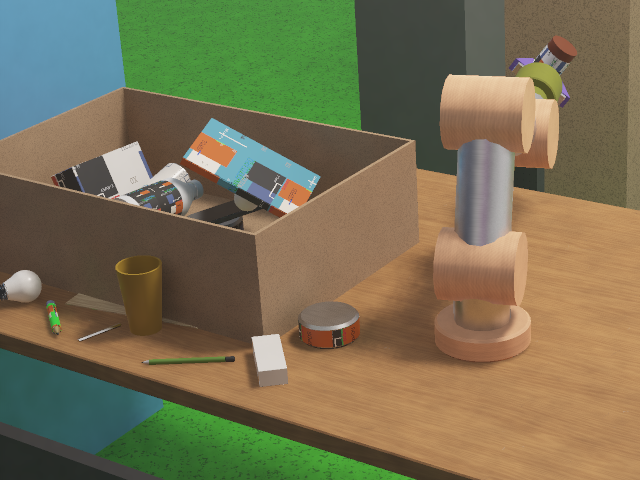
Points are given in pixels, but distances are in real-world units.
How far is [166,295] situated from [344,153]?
1.333ft

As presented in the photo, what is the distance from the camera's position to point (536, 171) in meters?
3.69

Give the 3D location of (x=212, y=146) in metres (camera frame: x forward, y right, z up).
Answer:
(2.391, -0.164, 0.143)

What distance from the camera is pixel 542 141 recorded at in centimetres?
220.9

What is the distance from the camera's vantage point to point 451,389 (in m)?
2.03

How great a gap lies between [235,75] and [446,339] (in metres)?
3.51

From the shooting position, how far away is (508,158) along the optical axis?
205.1cm

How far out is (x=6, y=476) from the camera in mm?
1788

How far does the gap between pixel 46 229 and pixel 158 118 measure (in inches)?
16.22

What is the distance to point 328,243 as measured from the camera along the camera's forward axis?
88.40 inches

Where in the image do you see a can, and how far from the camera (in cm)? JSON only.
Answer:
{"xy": [329, 325], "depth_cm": 213.7}

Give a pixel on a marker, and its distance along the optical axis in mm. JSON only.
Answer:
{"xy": [53, 317], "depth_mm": 2261}

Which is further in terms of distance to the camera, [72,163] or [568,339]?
[72,163]

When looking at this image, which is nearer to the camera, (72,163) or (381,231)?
(381,231)

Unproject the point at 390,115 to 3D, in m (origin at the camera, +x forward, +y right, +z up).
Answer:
(3.563, 0.160, 0.283)

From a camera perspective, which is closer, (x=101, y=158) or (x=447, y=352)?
(x=447, y=352)

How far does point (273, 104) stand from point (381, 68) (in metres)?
1.69

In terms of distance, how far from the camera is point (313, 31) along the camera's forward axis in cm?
594.1

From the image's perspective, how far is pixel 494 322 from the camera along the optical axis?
6.862 feet
